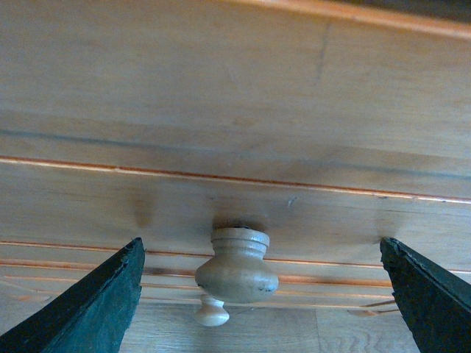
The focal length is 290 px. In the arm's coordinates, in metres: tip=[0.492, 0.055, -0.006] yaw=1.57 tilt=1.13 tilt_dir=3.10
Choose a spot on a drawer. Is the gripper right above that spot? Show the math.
Drawer: at (220, 198)
Spot straight below the gripper: (258, 245)
Offset right in the image ≈ -0.015 m
Offset up in the image ≈ 0.000 m
Image right, in the arm's axes = (cos(yaw), sin(yaw)) = (cos(1.57), sin(1.57)) = (0.001, 1.000)
Image up, in the arm's axes = (-sin(yaw), cos(yaw)) = (-1.000, 0.001)
Move = offset right · image right + offset up · image up = -0.015 · (0.001, 1.000) + 0.000 · (-1.000, 0.001) = (0.000, -0.015) m
Target = tip + move = (0.492, 0.055) + (0.000, -0.015) = (0.492, 0.040) m
Distance to move = √(0.000² + (-0.015)²) = 0.015 m
Lined up (within 0.02 m)? 0.015 < 0.02, so yes
